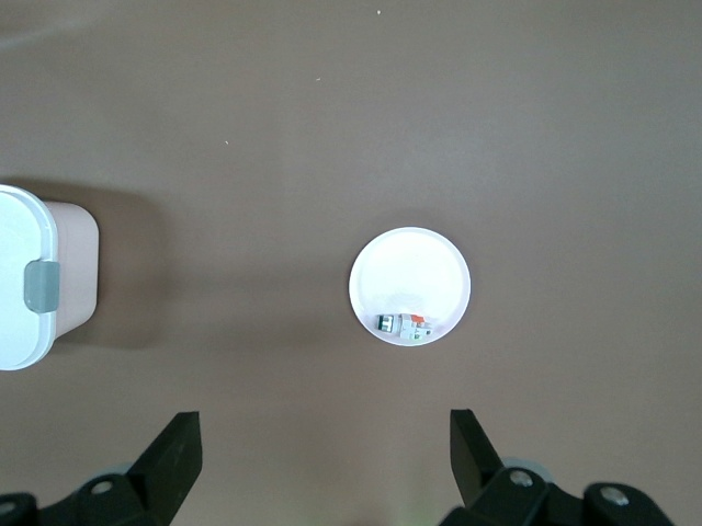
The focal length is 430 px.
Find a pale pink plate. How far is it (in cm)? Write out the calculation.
Position in the image: (411, 270)
Edges: (349, 286), (471, 286)
Apparent size = 471 - 349 = 122 px
Real size ≈ 18.7 cm
Depth = focal length × real size / apparent size = 430 × 18.7 / 122 = 65.9 cm
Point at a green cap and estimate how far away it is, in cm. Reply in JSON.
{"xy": [383, 323], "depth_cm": 64.8}
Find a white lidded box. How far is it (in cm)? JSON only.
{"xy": [23, 237], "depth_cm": 51.9}
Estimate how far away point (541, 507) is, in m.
0.10
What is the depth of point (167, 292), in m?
0.68
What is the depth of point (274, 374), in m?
0.69
